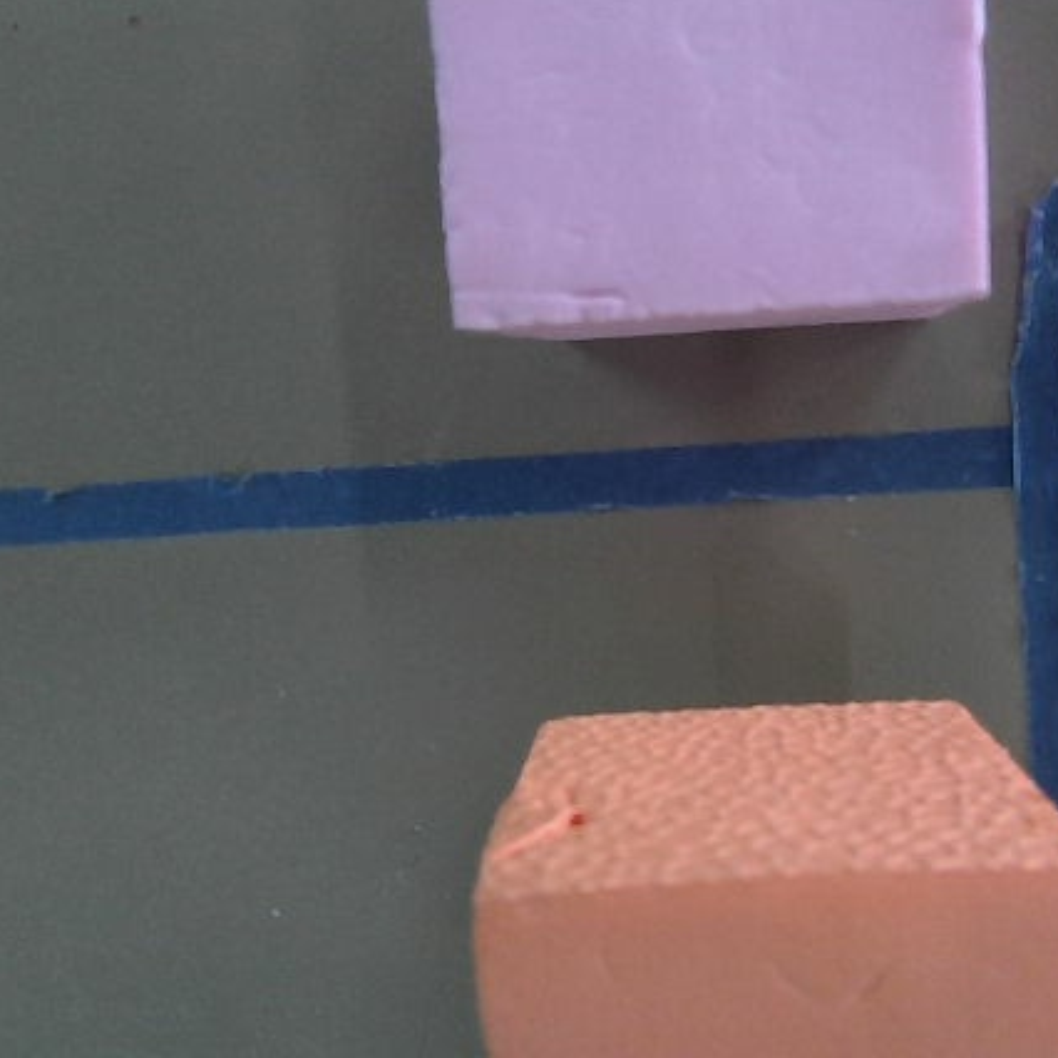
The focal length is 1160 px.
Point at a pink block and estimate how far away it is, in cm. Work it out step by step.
Location: (711, 90)
Edges: (440, 103), (981, 92)
Size in the image = √((981 - 440)² + (103 - 92)²) = 541 px
Physical size ≈ 5.9 cm
Depth = focal length × physical size / size in the image = 1160 × 5.9 / 541 = 12.7 cm
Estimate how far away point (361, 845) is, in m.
0.198
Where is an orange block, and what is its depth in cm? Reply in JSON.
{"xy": [768, 882], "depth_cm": 9.5}
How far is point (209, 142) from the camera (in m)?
0.190
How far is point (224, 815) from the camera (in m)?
0.200
